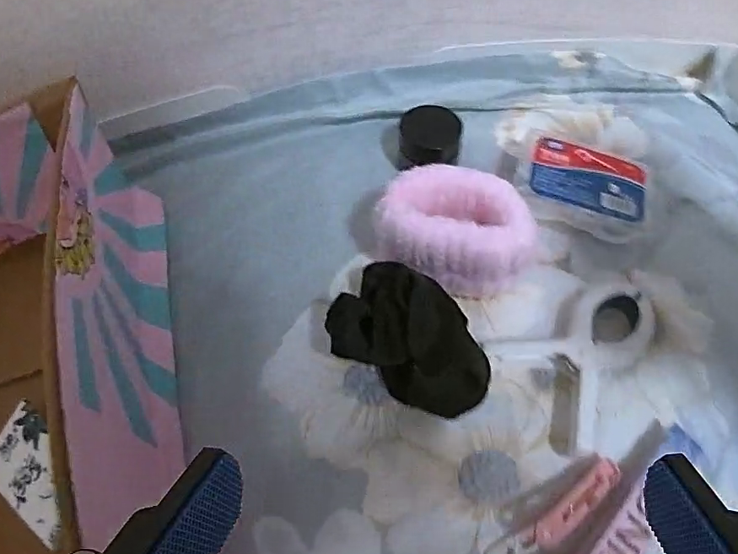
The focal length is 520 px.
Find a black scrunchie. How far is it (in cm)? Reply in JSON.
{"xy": [412, 346], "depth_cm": 20.5}
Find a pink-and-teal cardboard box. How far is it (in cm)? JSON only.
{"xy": [116, 304], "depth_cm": 17.9}
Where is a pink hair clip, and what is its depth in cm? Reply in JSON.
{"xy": [572, 498], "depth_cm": 22.0}
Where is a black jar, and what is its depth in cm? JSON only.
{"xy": [430, 135], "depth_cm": 27.9}
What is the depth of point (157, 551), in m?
0.072
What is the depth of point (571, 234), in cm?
28.6
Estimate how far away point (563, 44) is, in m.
0.322
